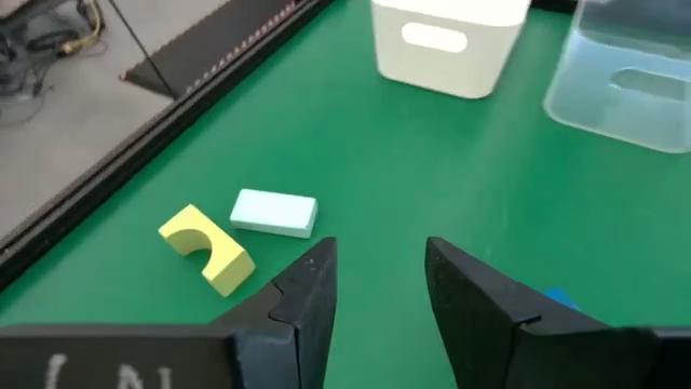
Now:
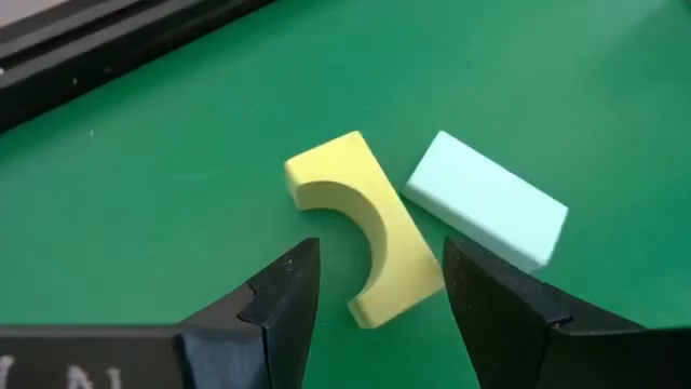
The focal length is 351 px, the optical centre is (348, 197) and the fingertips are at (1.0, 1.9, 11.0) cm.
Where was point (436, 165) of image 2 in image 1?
[242, 205]
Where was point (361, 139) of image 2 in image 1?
[193, 206]
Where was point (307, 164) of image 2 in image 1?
[168, 227]
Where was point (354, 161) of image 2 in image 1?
[192, 217]
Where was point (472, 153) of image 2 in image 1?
[261, 193]
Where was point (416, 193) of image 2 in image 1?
[238, 223]
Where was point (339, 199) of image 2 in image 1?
[198, 240]
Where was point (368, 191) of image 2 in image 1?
[201, 227]
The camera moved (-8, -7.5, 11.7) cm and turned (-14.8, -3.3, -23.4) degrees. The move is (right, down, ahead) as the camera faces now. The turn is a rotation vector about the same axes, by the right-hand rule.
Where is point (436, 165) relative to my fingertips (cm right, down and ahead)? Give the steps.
In image 1: (242, 205)
Lens distortion: small
Corrected for the turn = (242, 205) rotated by (14.8, 3.3, 23.4) degrees = (284, 75)
Parallax in x = 284 − 436 = -152 px
Pixels from centre = 284 − 348 = -64 px
Depth = (focal length × move right − pixels from centre × move ahead) / parallax = (351 × (-8) − (-64) × 11.7) / (-152) = (-2808 − (-748.8)) / (-152) = -2059.2 / (-152) = 13.5 cm
Right of the camera = (x − centre x) × depth / focal length = (436 − 348) × 13.5 / 351 = 3.4 cm
Down from the camera = (y − centre y) × depth / focal length = (165 − 197) × 13.5 / 351 = -1.2 cm
From the fingertips = (right, down, depth) − fingertips = (3.4, -1.2, 13.5) − (1.0, 1.9, 11.0) = (2.4, -3.1, 2.5) cm
Is that point where the fingertips would close? no
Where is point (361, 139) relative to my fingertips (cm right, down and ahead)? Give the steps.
In image 1: (193, 206)
Lens distortion: small
Corrected for the turn = (193, 206) rotated by (14.8, 3.3, 23.4) degrees = (237, 56)
Parallax in x = 237 − 361 = -124 px
Pixels from centre = 237 − 348 = -111 px
Depth = (focal length × move right − pixels from centre × move ahead) / parallax = (351 × (-8) − (-111) × 11.7) / (-124) = (-2808 − (-1298.7)) / (-124) = -1509.3 / (-124) = 12.2 cm
Right of the camera = (x − centre x) × depth / focal length = (361 − 348) × 12.2 / 351 = 0.5 cm
Down from the camera = (y − centre y) × depth / focal length = (139 − 197) × 12.2 / 351 = -2.0 cm
From the fingertips = (right, down, depth) − fingertips = (0.5, -2.0, 12.2) − (1.0, 1.9, 11.0) = (-0.5, -3.9, 1.2) cm
Is that point where the fingertips would close? no
